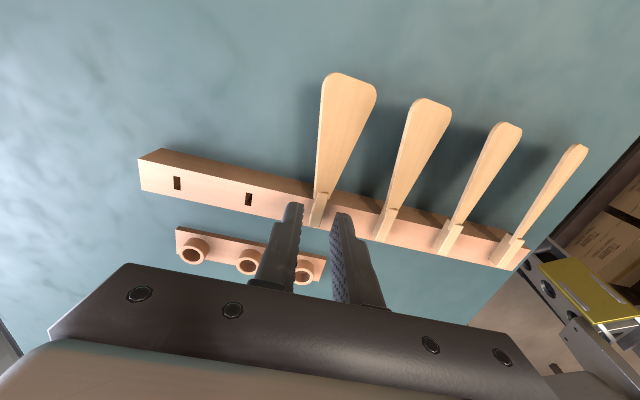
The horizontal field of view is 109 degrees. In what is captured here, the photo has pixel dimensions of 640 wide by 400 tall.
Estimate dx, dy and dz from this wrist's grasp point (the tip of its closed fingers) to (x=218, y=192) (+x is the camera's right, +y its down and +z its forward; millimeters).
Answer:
(-70, -19, 13)

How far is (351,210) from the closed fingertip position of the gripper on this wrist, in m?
0.032

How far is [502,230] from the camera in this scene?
205 mm

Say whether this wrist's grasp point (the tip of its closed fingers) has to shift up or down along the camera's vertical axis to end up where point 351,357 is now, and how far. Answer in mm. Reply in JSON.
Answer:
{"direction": "down", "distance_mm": 21}

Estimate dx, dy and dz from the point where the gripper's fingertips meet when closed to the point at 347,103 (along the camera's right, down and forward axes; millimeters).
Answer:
(18, -69, -19)

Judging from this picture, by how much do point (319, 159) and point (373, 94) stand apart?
51mm

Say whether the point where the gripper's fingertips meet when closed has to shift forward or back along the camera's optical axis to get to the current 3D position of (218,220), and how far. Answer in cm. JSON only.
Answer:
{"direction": "forward", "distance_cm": 5.6}

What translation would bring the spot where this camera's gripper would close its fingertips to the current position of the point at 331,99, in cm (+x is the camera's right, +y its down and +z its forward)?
(0.8, -6.9, -2.5)

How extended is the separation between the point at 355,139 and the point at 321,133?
0.086 ft

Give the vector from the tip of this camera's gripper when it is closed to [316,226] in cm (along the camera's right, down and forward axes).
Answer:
(0.0, 0.5, 1.2)

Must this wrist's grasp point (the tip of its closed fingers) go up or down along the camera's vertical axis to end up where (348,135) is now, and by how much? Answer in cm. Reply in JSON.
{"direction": "up", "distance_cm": 5.4}

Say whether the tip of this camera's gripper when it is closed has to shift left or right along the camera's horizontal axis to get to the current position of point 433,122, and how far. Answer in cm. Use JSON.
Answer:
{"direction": "right", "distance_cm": 7.1}

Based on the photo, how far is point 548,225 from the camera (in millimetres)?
205

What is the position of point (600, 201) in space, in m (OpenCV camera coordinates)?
(1.212, 0.006, 0.997)

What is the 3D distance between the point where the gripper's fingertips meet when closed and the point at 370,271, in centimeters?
5.9

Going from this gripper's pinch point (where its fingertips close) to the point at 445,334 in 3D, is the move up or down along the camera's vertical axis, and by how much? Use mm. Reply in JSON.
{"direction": "down", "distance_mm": 24}

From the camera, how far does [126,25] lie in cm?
14.0

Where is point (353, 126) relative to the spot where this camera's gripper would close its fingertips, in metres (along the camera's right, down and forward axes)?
(0.023, -0.059, -0.009)

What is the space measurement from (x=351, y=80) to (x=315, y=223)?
92 millimetres

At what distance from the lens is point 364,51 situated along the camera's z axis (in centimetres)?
14.5
